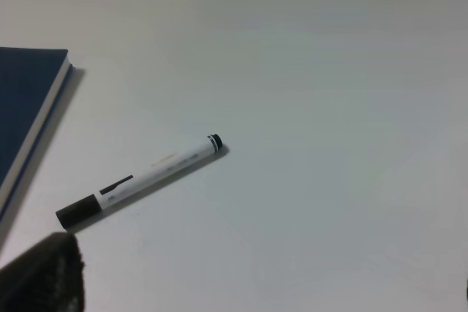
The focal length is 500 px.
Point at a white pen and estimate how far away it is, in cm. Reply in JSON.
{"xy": [89, 205], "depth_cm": 39.9}
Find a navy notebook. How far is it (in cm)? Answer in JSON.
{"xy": [28, 75], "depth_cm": 47.6}
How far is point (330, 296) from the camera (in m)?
0.359
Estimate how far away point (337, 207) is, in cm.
40.6
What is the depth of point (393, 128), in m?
0.462
